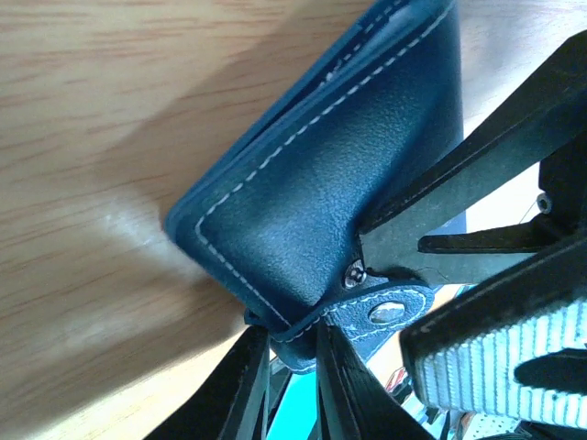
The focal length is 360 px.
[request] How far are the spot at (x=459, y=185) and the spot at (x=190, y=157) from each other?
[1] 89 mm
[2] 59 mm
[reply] 2
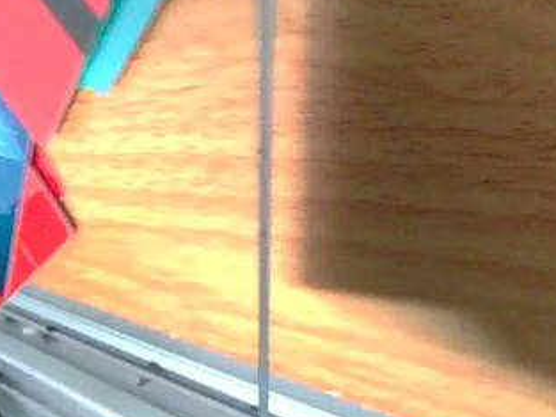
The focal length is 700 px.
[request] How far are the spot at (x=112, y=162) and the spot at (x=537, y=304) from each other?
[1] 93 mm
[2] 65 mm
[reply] 1
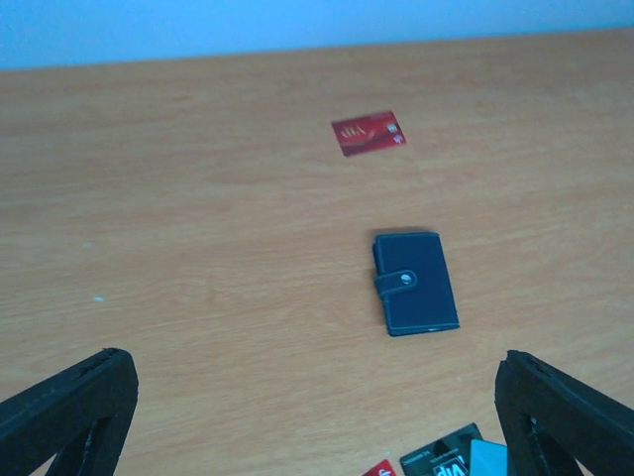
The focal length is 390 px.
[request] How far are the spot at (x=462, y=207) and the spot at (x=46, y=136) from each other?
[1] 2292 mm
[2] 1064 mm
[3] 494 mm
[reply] 3
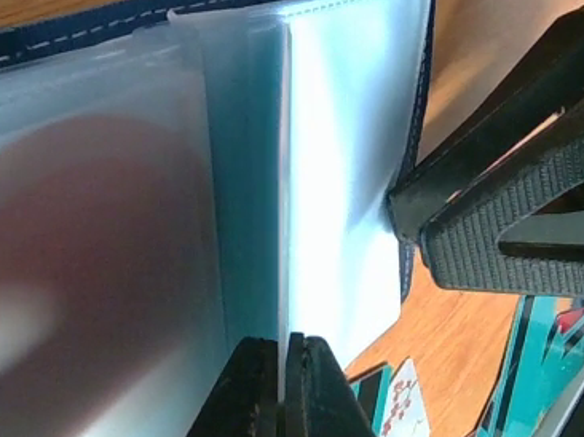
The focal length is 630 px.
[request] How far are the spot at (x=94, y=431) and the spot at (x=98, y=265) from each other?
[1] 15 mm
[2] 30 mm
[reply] 2
